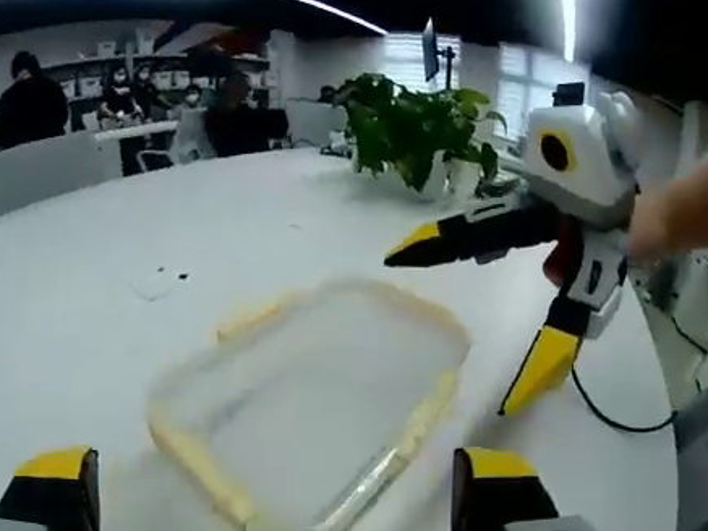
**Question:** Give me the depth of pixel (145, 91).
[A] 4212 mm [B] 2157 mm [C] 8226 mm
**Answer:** A

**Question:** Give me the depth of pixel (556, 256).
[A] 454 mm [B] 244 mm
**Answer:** B

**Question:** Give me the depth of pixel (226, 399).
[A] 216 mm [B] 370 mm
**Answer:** A

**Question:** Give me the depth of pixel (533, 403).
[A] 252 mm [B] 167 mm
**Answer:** A

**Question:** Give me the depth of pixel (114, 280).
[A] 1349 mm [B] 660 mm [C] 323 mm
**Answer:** C

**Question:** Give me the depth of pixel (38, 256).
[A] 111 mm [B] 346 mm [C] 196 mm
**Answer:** B

